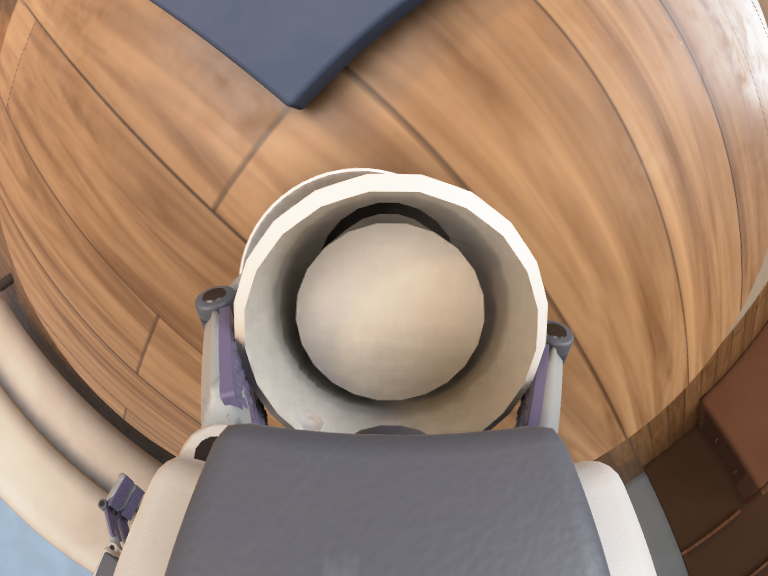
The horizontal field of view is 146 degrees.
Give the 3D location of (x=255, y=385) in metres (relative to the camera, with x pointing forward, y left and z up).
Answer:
(0.075, 0.035, -0.027)

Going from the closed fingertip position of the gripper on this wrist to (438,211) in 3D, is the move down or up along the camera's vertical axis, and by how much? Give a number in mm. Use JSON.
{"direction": "up", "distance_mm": 31}

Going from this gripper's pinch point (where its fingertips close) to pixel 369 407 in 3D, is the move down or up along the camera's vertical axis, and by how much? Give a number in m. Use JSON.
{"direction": "down", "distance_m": 0.041}

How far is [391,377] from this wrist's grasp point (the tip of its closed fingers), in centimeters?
4.4

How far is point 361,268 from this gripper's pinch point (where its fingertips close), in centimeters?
4.6

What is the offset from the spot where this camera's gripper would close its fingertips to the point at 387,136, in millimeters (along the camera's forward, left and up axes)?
(42, 0, 100)

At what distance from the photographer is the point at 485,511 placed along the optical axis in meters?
0.016

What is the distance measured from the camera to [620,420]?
0.313 meters

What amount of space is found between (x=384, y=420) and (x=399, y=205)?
0.339 feet

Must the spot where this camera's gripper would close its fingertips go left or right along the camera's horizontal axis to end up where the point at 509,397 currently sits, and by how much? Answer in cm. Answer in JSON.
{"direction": "right", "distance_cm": 3.3}

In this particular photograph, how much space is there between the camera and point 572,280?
0.710ft

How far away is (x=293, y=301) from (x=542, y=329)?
0.089m

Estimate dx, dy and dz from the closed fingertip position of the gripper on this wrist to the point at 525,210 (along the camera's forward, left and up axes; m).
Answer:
(0.060, -0.098, 0.059)

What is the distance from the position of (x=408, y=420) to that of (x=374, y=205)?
0.341ft

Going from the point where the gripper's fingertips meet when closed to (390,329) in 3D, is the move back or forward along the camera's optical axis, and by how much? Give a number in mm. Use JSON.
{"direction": "back", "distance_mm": 40}

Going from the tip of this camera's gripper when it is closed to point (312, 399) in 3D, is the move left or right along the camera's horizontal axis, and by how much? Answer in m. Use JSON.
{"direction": "left", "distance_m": 0.027}

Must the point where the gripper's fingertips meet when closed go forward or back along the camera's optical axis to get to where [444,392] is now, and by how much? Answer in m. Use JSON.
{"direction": "back", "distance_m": 0.026}

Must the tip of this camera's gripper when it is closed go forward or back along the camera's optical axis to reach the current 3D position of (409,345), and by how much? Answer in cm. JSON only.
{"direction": "back", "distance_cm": 3.8}

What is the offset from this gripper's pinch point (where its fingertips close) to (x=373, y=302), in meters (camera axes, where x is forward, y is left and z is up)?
(-0.042, 0.006, -0.001)

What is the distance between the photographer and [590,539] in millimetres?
12
